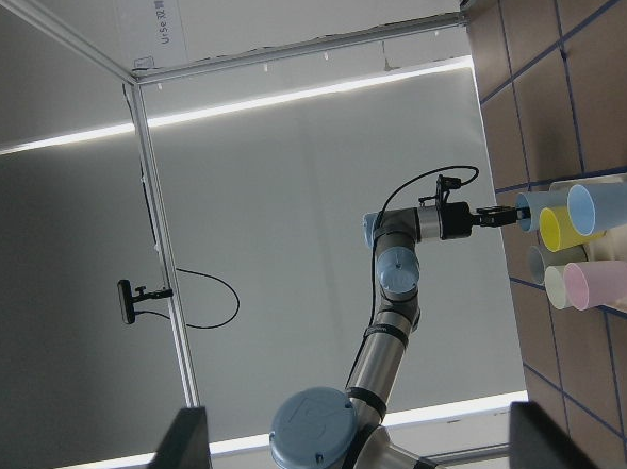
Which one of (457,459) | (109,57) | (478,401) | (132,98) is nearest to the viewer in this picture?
(109,57)

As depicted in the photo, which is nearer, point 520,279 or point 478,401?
point 520,279

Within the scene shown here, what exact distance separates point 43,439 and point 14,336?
559mm

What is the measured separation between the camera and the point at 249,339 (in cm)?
251.2

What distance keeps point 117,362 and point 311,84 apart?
67.22 inches

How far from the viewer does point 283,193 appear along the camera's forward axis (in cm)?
247.8

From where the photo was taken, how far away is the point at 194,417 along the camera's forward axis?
0.452 ft

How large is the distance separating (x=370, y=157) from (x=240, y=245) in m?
0.786

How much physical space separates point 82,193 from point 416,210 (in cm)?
205.5

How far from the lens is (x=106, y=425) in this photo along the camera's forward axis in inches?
100.22

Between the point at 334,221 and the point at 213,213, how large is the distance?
2.017 feet

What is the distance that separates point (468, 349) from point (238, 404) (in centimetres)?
119.3

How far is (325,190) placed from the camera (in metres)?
2.464

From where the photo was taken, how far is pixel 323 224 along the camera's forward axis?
97.16 inches

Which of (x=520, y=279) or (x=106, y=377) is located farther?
(x=106, y=377)

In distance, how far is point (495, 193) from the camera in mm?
1325

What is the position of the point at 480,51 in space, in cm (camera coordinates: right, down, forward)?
(42.3, -46.4, 125.0)

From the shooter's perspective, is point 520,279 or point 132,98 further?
point 132,98

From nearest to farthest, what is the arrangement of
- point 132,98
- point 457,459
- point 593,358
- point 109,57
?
point 593,358 < point 109,57 < point 132,98 < point 457,459

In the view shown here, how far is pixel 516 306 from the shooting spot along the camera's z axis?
1.318m

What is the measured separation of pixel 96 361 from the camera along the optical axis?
2.535m

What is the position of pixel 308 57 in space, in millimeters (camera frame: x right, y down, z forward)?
(-15, -506, 1422)

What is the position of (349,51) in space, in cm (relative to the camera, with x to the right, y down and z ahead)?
(10.3, -52.1, 141.1)
